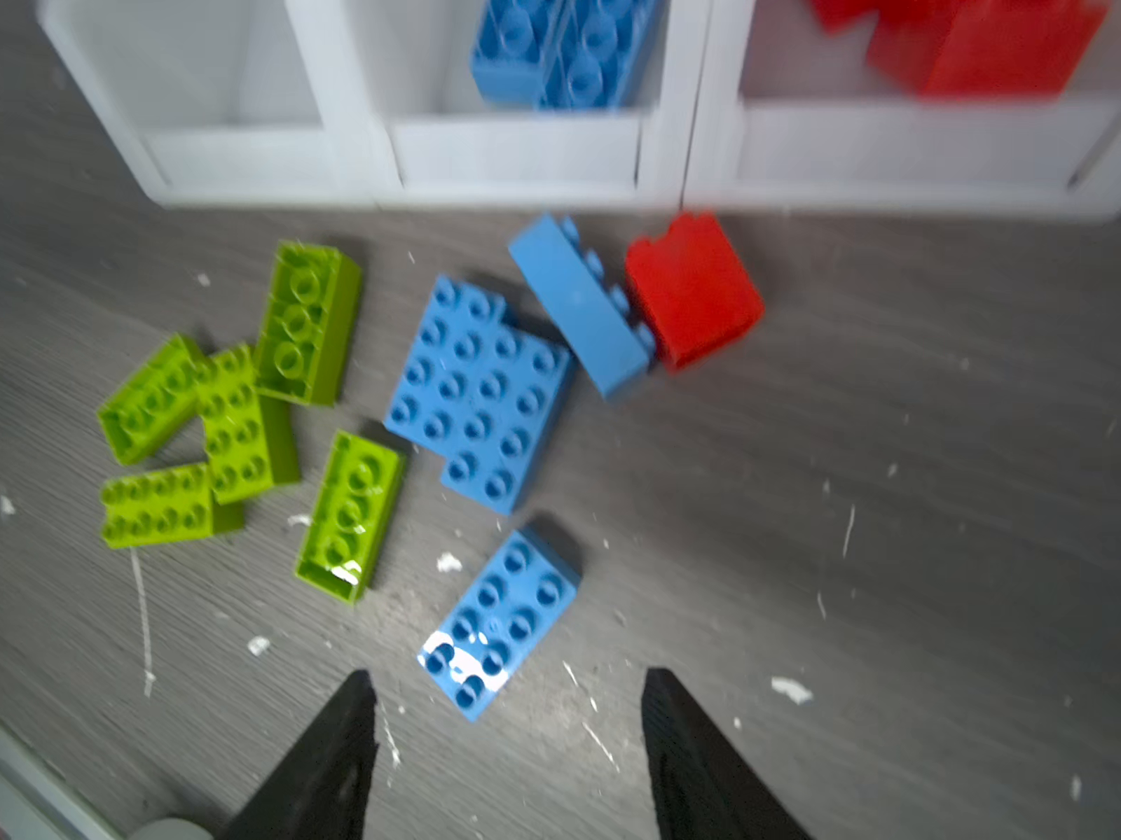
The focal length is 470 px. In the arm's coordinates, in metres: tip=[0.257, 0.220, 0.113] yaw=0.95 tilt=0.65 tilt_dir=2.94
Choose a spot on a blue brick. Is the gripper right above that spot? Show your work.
Blue brick: pixel (525, 587)
Going straight down, the gripper lands at: (575, 597)
Offset right in the picture ≈ -0.018 m
Offset up in the picture ≈ 0.002 m
Picture right, in the arm's axes = (cos(yaw), sin(yaw)) = (cos(0.95), sin(0.95)) = (0.582, 0.813)
Picture up, in the arm's axes = (-sin(yaw), cos(yaw)) = (-0.813, 0.582)
Move = offset right · picture right + offset up · picture up = -0.018 · (0.582, 0.813) + 0.002 · (-0.813, 0.582) = (-0.012, -0.013) m
New position = tip + move = (0.257, 0.220) + (-0.012, -0.013) = (0.245, 0.207) m
Length of the move = √((-0.012)² + (-0.013)²) = 0.018 m
Lined up (within 0.02 m)? 0.018 < 0.02, so yes
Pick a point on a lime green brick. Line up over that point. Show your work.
Lime green brick: pixel (361, 482)
Going straight down, the gripper lands at: (575, 597)
Offset right in the picture ≈ -0.095 m
Offset up in the picture ≈ 0.039 m
Picture right, in the arm's axes = (cos(yaw), sin(yaw)) = (cos(0.95), sin(0.95)) = (0.582, 0.813)
Picture up, in the arm's axes = (-sin(yaw), cos(yaw)) = (-0.813, 0.582)
Move = offset right · picture right + offset up · picture up = -0.095 · (0.582, 0.813) + 0.039 · (-0.813, 0.582) = (-0.087, -0.055) m
New position = tip + move = (0.257, 0.220) + (-0.087, -0.055) = (0.170, 0.165) m
Length of the move = √((-0.087)² + (-0.055)²) = 0.103 m
Lined up before the move (within 0.02 m)? 0.103 ≥ 0.02, so no
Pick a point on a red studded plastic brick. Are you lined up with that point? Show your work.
Red studded plastic brick: pixel (983, 47)
Going straight down, the gripper lands at: (575, 597)
Offset right in the picture ≈ 0.115 m
Offset up in the picture ≈ 0.142 m
Picture right, in the arm's axes = (cos(yaw), sin(yaw)) = (cos(0.95), sin(0.95)) = (0.582, 0.813)
Picture up, in the arm's axes = (-sin(yaw), cos(yaw)) = (-0.813, 0.582)
Move = offset right · picture right + offset up · picture up = 0.115 · (0.582, 0.813) + 0.142 · (-0.813, 0.582) = (-0.049, 0.176) m
New position = tip + move = (0.257, 0.220) + (-0.049, 0.176) = (0.208, 0.396) m
Length of the move = √((-0.049)² + 0.176²) = 0.183 m
Lined up (within 0.02 m)? 0.183 ≥ 0.02, so no
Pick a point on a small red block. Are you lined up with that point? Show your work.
Small red block: pixel (693, 290)
Going straight down, the gripper lands at: (575, 597)
Offset right in the picture ≈ 0.044 m
Offset up in the picture ≈ 0.098 m
Picture right, in the arm's axes = (cos(yaw), sin(yaw)) = (cos(0.95), sin(0.95)) = (0.582, 0.813)
Picture up, in the arm's axes = (-sin(yaw), cos(yaw)) = (-0.813, 0.582)
Move = offset right · picture right + offset up · picture up = 0.044 · (0.582, 0.813) + 0.098 · (-0.813, 0.582) = (-0.054, 0.093) m
New position = tip + move = (0.257, 0.220) + (-0.054, 0.093) = (0.203, 0.313) m
Length of the move = √((-0.054)² + 0.093²) = 0.108 m
Lined up (within 0.02 m)? 0.108 ≥ 0.02, so no
